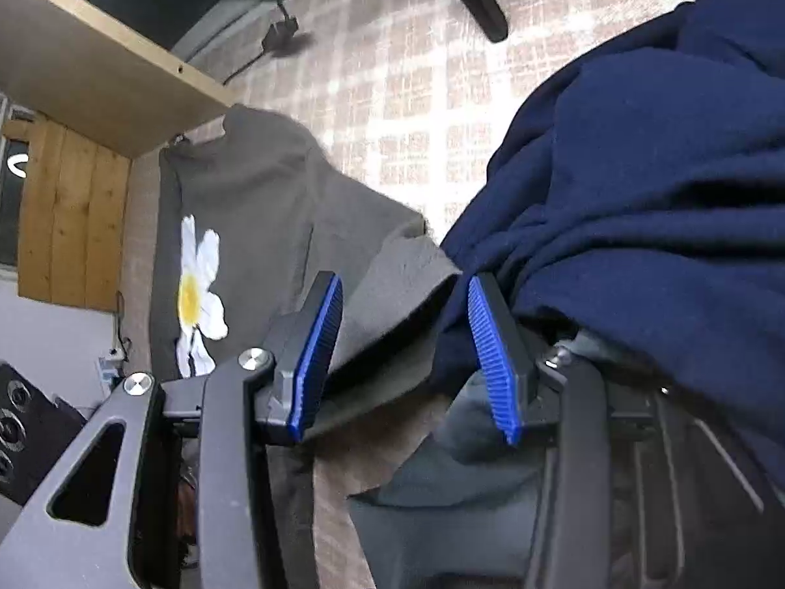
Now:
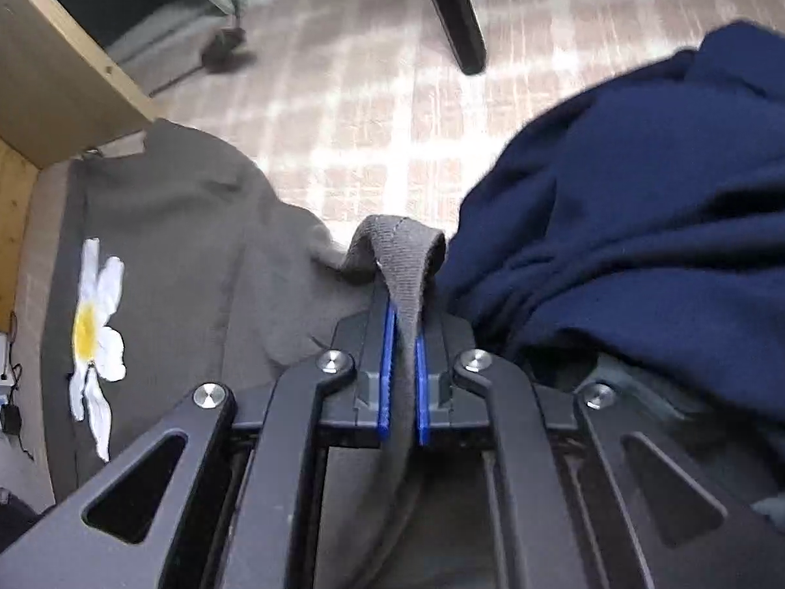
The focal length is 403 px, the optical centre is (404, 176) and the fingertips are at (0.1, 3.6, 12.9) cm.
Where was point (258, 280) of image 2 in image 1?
[320, 242]
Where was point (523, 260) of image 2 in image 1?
[525, 216]
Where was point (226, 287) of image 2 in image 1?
[304, 247]
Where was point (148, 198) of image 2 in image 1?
[235, 175]
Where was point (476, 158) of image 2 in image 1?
[502, 121]
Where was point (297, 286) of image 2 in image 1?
[356, 245]
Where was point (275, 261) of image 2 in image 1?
[333, 225]
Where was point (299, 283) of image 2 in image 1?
[358, 242]
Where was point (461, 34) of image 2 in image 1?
[477, 5]
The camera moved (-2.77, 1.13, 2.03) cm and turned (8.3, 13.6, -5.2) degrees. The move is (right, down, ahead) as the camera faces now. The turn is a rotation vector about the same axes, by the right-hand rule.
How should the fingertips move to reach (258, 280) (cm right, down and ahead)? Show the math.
In image 1: (320, 242)
Lens distortion: too large to triangulate
Estimated depth ≈ 18.4 cm
Right of the camera ≈ -7.2 cm
Down from the camera ≈ 5.1 cm
Offset = (right, down, depth) - fingertips = (-7.2, 5.1, 18.4) - (0.1, 3.6, 12.9) = (-7.3, 1.5, 5.5) cm
If I closed now, would that point be between the fingertips? no
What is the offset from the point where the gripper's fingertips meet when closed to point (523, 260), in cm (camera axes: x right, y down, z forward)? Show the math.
In image 1: (525, 216)
Lens distortion: small
With the camera's turn undone = (525, 216) rotated by (-8.3, -13.6, 5.2) degrees = (421, 280)
Shift in x = 421 - 523 = -102 px
Pixels from centre = 421 - 404 = 17 px
Depth = (focal length × move right - pixels from centre × move ahead) / shift = (403 × (-2.77) - 17 × 2.03) / (-102) = (-1116.31 - 34.51) / (-102) = -1150.82 / (-102) = 11.3 cm
Right of the camera ≈ 3.5 cm
Down from the camera ≈ 2.5 cm
Offset = (right, down, depth) - fingertips = (3.5, 2.5, 11.3) - (0.1, 3.6, 12.9) = (3.4, -1.1, -1.6) cm
If I closed now, would that point be between the fingertips? maybe
